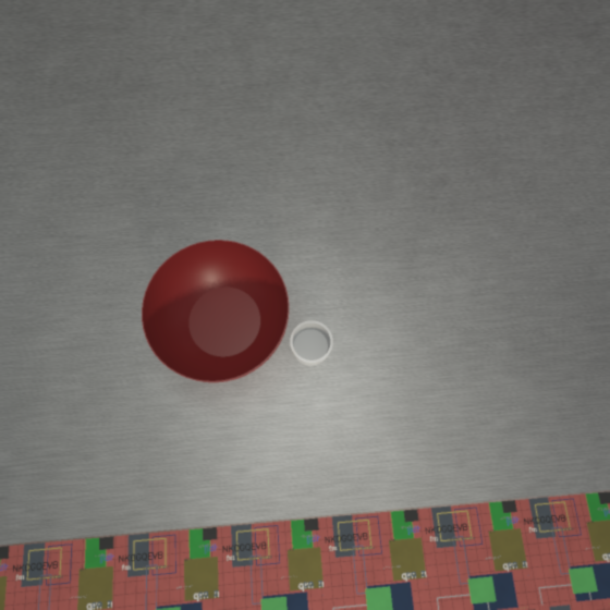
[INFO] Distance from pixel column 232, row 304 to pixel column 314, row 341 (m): 0.11 meters
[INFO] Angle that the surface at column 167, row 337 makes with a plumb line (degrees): 35 degrees
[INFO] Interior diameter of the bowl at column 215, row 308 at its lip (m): 0.15 meters
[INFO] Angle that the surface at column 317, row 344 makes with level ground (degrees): 0 degrees
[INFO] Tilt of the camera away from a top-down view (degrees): 15 degrees
